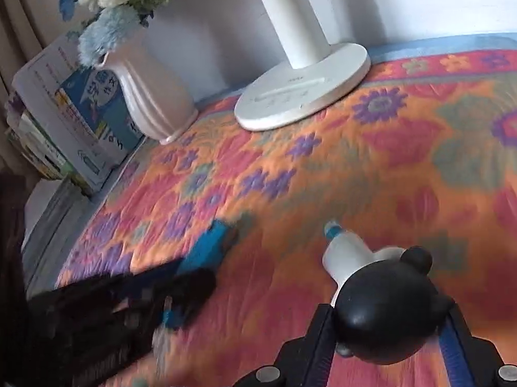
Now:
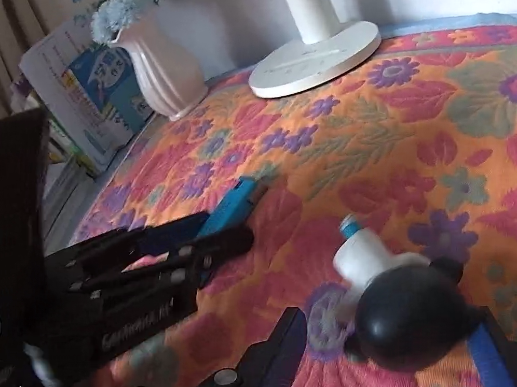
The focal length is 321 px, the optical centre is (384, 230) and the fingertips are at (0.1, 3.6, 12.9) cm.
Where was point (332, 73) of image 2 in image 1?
[318, 104]
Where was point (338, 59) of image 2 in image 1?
[324, 89]
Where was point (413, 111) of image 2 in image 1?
[397, 155]
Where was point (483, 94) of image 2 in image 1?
[472, 136]
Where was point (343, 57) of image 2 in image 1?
[330, 86]
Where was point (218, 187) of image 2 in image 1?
[197, 231]
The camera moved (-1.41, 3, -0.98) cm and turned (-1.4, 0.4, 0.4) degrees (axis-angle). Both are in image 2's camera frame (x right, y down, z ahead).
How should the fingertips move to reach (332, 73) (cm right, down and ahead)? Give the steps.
Same point in image 1: (318, 104)
Lens distortion: too large to triangulate
Estimated depth ≈ 26.8 cm
Right of the camera ≈ -4.7 cm
Down from the camera ≈ -14.6 cm
Offset = (right, down, depth) - fingertips = (-4.7, -14.6, 26.8) - (0.1, 3.6, 12.9) = (-4.8, -18.2, 13.9) cm
Would closing now pinch that exact spot? no
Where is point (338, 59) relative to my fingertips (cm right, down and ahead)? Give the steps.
Same point in image 1: (324, 89)
Lens distortion: too large to triangulate
Estimated depth ≈ 27.1 cm
Right of the camera ≈ -4.3 cm
Down from the camera ≈ -16.3 cm
Offset = (right, down, depth) - fingertips = (-4.3, -16.3, 27.1) - (0.1, 3.6, 12.9) = (-4.4, -19.9, 14.2) cm
Would closing now pinch that exact spot? no
